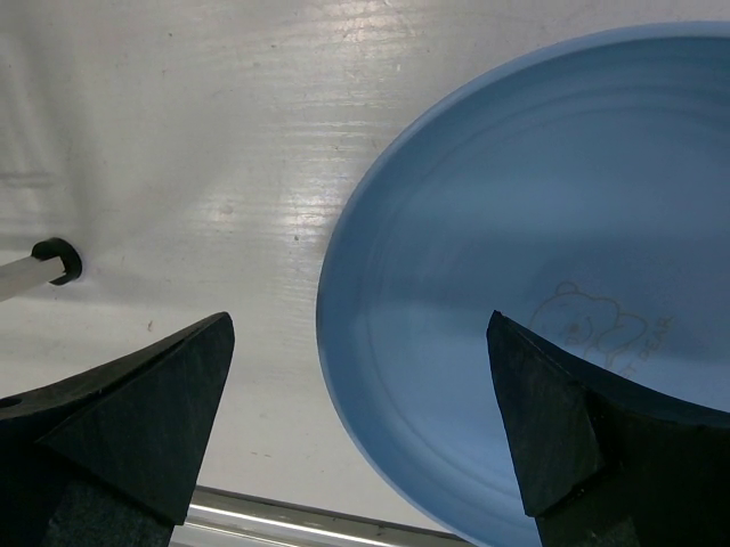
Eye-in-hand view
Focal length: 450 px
From the viewpoint of this photo, the point at (384, 425) is 19.2cm away.
Of the pair the point at (192, 439) and the point at (479, 18), the one farther out is the point at (479, 18).
Comparing how far the point at (121, 147) and the point at (678, 165) are from the camera, the nearer is the point at (678, 165).
The point at (534, 438) appears at a camera distance of 10.6cm.
